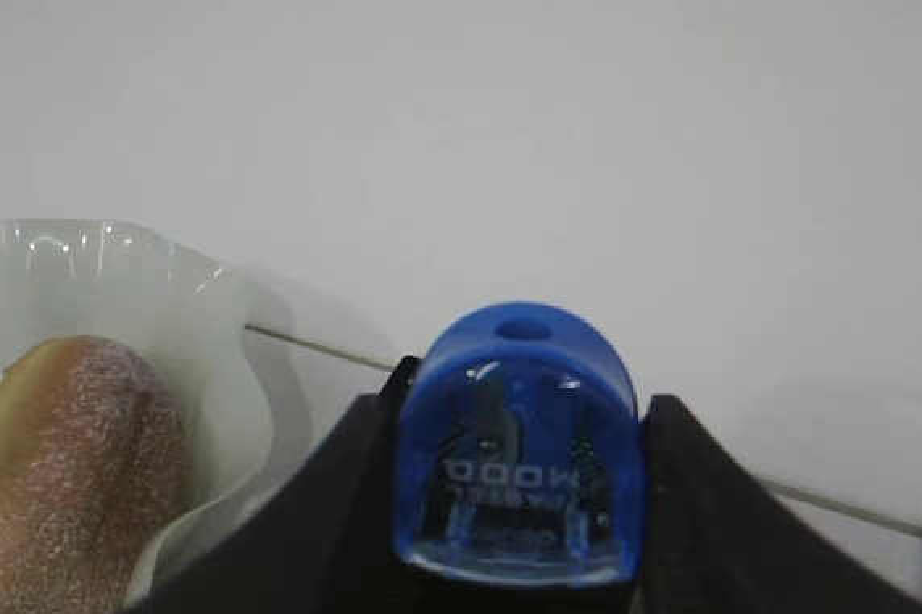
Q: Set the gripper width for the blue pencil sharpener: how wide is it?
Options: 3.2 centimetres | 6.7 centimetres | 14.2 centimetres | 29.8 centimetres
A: 3.2 centimetres
